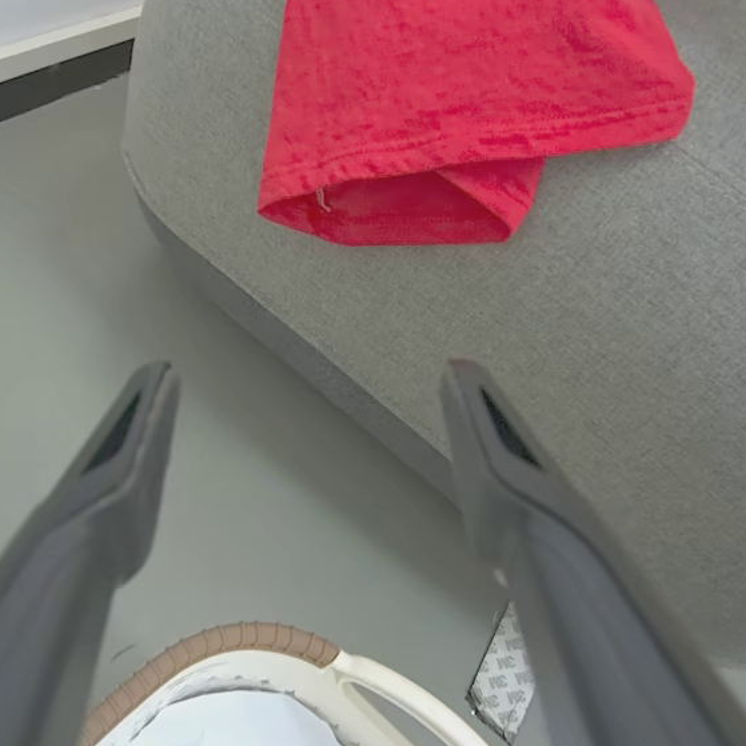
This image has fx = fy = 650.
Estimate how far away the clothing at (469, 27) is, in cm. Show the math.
Real size: about 17.6 cm
Edge pixels: (286, 2), (678, 57)
Size in pixels = sqrt((678 - 286)^2 + (57 - 2)^2) = 396 px
Distance = focal length * real size / size in pixels = 650 * 17.6 / 396 = 28.9 cm
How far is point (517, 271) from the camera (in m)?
0.31
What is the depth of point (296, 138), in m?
0.31
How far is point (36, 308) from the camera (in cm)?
51.2
